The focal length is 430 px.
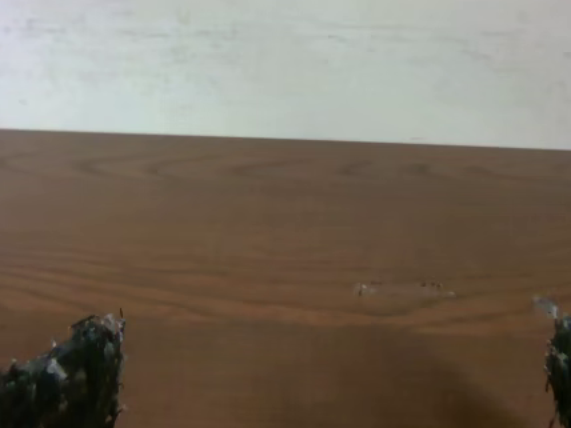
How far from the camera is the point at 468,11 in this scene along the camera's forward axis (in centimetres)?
49.8

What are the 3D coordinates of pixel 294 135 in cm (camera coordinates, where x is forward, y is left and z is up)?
(61.5, -1.3, 11.2)

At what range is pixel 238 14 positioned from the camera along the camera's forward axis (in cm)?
54.2

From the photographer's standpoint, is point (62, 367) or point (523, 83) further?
point (523, 83)

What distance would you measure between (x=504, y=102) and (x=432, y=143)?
10.7 centimetres

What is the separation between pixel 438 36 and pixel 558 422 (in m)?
0.440

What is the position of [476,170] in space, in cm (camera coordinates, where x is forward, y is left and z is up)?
(52.6, -24.2, 5.6)

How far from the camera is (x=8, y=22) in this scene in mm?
592

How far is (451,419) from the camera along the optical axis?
0.833ft

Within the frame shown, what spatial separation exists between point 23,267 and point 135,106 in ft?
1.001

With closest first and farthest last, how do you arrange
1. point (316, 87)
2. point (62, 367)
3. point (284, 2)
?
point (62, 367) < point (284, 2) < point (316, 87)

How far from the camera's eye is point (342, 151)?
0.583m

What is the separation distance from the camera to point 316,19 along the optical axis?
0.530m

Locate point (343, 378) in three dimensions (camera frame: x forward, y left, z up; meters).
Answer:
(0.283, -0.038, -0.107)

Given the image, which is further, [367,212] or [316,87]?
[316,87]

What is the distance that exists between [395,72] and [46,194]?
0.442 m

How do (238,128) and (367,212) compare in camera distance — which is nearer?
(367,212)

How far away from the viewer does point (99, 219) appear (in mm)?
457

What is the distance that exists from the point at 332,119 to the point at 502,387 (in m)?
0.412

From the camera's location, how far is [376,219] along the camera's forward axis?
0.440 m

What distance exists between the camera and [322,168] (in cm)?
54.1

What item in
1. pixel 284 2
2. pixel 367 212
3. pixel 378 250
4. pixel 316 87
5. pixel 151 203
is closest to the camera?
pixel 378 250

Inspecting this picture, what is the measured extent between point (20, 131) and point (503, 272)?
676mm
